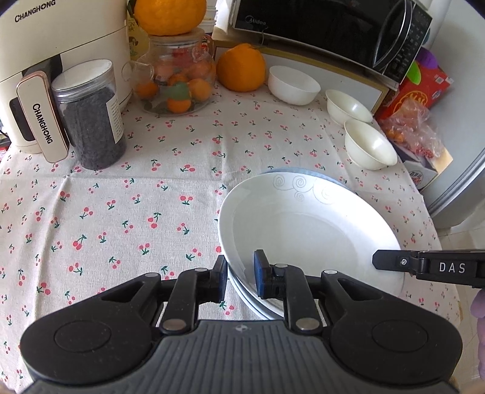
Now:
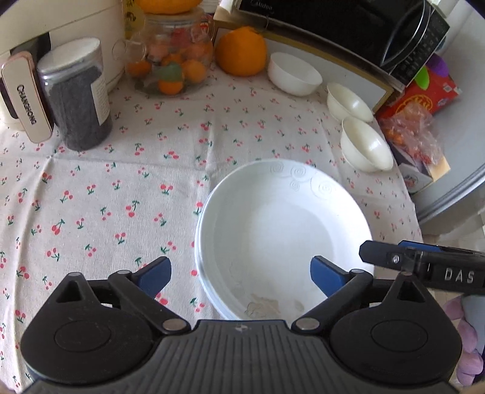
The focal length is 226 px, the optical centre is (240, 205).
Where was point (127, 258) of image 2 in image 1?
[152, 268]
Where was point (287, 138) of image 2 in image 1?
[294, 145]
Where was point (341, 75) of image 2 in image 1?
[337, 81]
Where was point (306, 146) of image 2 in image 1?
[313, 151]
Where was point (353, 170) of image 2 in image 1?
[360, 169]
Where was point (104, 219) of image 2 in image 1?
[127, 232]
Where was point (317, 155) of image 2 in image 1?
[324, 159]
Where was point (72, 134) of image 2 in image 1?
[89, 153]
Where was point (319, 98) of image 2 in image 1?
[320, 105]
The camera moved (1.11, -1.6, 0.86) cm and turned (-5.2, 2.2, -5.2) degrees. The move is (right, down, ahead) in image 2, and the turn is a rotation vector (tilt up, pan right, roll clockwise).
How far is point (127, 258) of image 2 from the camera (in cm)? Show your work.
In image 1: (152, 268)
Lens distortion: too large to triangulate
Depth ≈ 18.2 cm
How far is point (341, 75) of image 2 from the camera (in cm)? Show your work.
In image 1: (337, 81)
Lens distortion: too large to triangulate
Depth ≈ 43.6 cm
